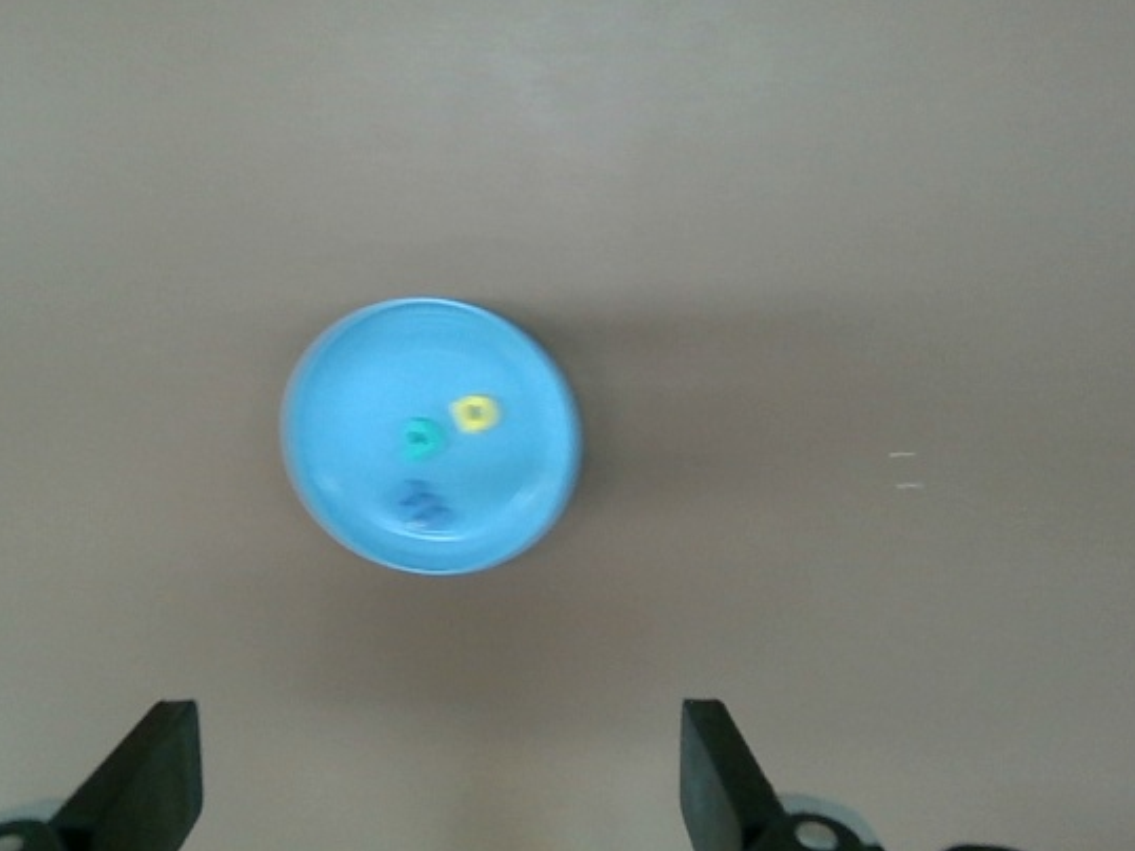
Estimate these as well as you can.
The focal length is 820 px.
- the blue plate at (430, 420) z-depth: 57 centimeters
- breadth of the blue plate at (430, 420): 20 centimeters
